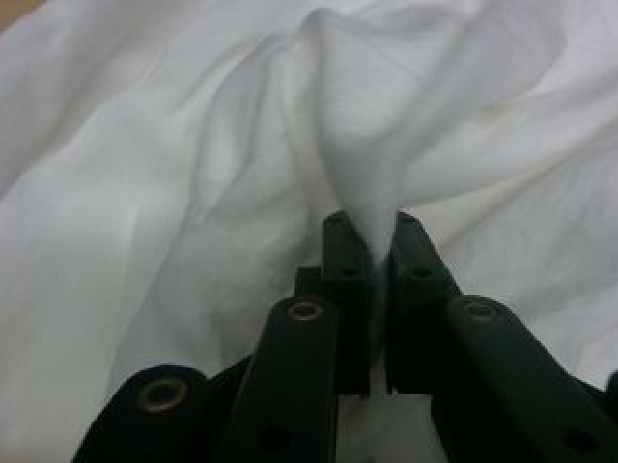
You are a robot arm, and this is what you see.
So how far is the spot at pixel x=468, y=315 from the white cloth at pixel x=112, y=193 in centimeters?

15.5 cm

